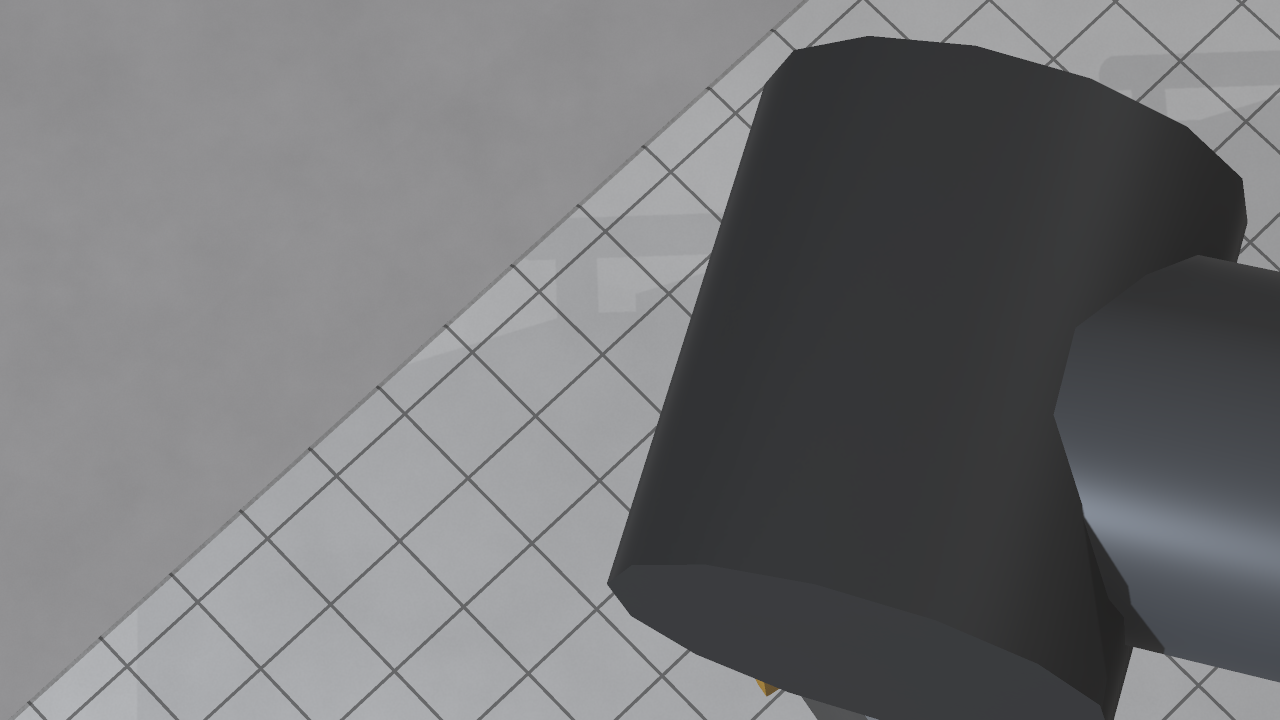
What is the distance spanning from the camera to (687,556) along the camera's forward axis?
0.544 m

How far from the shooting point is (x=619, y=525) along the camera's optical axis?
1.135 m

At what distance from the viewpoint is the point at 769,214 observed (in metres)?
0.566

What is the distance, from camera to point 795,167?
1.856 feet

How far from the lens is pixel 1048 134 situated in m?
0.552

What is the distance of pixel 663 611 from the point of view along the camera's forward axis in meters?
0.580

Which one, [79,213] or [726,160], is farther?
[79,213]

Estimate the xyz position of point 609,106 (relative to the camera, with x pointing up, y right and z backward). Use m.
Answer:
(0.135, -0.016, -1.841)

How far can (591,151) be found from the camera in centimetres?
183.3

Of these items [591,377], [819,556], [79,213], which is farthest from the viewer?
[79,213]

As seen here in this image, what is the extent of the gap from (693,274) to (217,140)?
2.373 feet

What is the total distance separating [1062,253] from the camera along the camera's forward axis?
1.796 feet

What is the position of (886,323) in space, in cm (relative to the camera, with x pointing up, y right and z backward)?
(0.6, 3.9, -54.3)

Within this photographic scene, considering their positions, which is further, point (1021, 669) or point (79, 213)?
point (79, 213)

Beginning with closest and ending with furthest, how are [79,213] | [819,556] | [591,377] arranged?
[819,556] < [591,377] < [79,213]

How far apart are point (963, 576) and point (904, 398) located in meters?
0.029

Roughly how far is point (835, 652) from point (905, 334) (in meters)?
0.060

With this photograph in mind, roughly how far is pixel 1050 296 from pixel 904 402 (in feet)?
0.097

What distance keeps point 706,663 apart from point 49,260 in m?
0.785

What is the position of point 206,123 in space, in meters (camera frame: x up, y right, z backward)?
(0.126, -0.231, -1.838)

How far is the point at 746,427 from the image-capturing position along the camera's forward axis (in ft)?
1.792

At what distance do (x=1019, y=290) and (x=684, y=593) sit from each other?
7.4 centimetres
